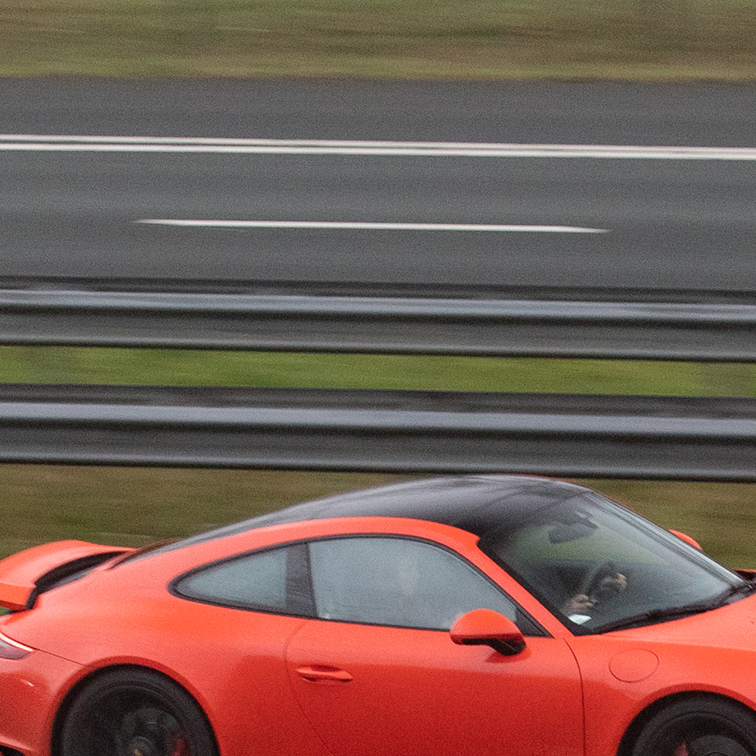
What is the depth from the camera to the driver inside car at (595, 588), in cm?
1444.5
